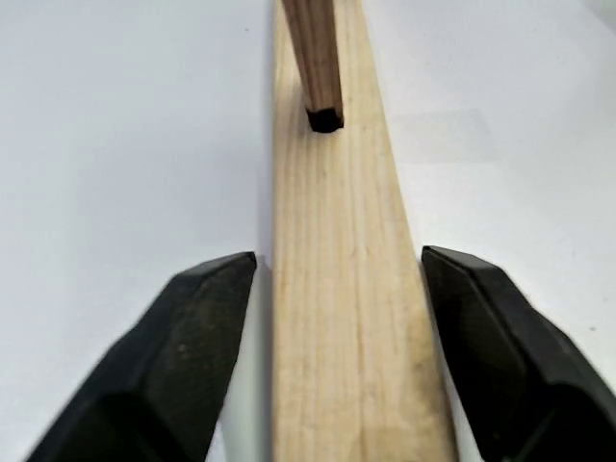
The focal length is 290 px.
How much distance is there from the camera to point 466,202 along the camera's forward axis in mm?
113

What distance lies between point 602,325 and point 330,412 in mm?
91

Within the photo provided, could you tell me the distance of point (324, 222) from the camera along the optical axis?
91 millimetres

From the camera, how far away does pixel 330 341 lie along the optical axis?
0.076 metres

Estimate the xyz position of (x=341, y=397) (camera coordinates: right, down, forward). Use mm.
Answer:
(6, 37, 70)

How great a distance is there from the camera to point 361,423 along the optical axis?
67 mm

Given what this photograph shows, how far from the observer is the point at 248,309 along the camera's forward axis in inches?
3.86

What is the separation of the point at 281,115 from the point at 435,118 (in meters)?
0.070

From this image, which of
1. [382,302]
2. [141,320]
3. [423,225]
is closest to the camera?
[141,320]

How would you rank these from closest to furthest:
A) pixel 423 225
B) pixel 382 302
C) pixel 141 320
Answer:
pixel 141 320, pixel 382 302, pixel 423 225

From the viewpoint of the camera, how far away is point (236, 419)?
0.086 metres

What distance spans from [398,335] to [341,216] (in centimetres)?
3.9

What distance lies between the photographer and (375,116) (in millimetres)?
106

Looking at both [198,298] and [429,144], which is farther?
[429,144]

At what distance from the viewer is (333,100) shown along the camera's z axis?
0.308 feet

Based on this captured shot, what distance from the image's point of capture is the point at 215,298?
0.241 ft

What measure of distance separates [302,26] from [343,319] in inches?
2.95

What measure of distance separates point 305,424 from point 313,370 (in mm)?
12

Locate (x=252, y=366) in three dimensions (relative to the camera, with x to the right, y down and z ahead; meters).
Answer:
(-0.021, 0.039, 0.093)

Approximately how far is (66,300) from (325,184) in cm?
9.9

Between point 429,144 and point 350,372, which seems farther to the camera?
point 429,144

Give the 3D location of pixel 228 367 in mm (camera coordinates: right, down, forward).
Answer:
(-24, 33, 79)

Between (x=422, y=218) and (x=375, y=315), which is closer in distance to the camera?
(x=375, y=315)
